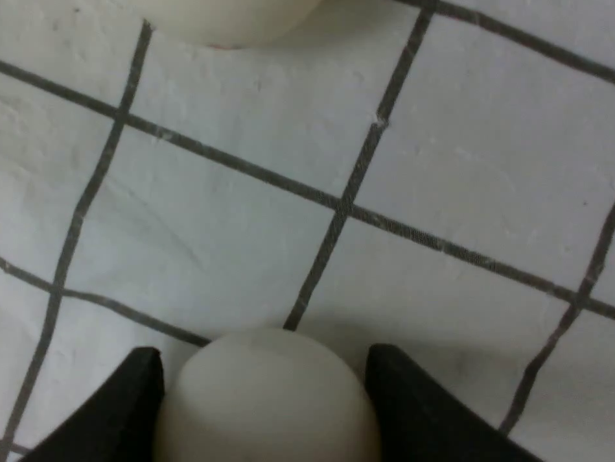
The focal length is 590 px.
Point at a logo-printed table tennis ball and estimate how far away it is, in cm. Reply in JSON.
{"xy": [266, 402], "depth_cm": 9.2}
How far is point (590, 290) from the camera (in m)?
0.11
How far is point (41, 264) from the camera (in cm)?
12.4
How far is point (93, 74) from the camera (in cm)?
11.7
